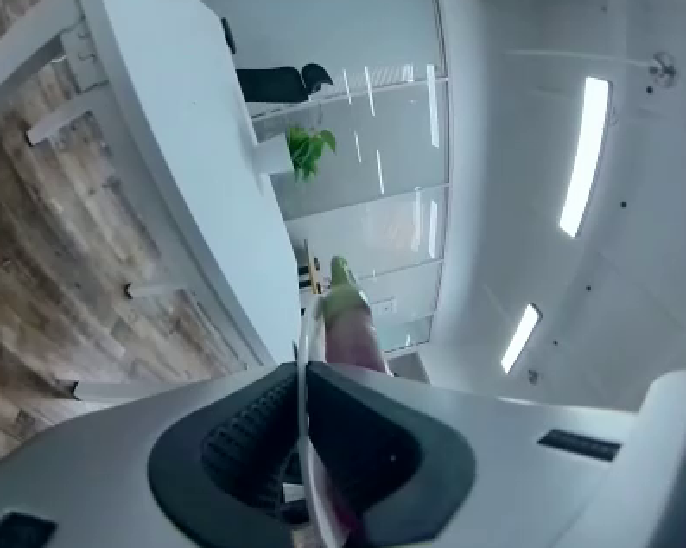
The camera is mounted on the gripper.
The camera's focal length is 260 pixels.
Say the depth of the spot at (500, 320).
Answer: approximately 364.1 centimetres
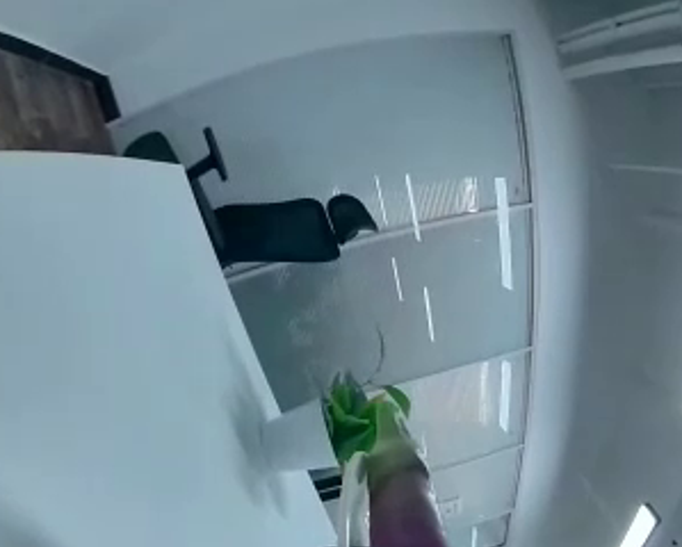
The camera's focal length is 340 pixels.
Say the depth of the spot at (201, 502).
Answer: approximately 22.9 centimetres
